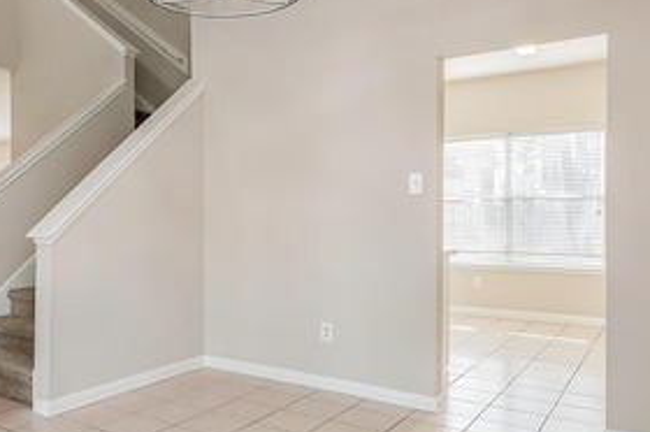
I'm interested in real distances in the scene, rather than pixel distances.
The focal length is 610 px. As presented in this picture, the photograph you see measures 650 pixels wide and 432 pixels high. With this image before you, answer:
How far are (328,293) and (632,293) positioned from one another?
1.60 m

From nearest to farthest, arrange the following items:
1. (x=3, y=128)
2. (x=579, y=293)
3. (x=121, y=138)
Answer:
(x=121, y=138) < (x=579, y=293) < (x=3, y=128)

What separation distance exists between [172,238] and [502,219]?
4.55 meters

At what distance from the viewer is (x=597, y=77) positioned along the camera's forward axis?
7.07 m

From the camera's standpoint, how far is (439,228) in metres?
3.86

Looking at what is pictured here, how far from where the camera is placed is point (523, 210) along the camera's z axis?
7534 mm

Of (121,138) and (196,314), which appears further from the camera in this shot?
(121,138)

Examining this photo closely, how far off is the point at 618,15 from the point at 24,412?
3.79 metres

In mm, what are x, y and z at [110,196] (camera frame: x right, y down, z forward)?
(-1366, -126, 3670)

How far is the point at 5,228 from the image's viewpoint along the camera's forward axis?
423 centimetres

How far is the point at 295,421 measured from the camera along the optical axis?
348 cm

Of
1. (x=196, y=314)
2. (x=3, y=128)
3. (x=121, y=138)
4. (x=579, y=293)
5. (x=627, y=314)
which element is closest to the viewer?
(x=627, y=314)

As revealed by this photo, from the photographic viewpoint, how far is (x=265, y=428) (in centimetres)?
333

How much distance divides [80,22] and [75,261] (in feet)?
10.3

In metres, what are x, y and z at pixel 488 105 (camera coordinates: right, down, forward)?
(1.71, -1.24, 7.56)

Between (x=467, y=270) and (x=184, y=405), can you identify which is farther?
(x=467, y=270)

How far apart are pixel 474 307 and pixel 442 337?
12.4 feet

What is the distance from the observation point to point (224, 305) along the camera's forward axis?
175 inches

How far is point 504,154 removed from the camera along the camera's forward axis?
7.53 meters

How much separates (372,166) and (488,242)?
403 cm

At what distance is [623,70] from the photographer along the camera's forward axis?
347 centimetres

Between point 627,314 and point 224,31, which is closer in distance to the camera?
point 627,314

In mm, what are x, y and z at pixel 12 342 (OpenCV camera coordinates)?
(-2116, 866, 3780)
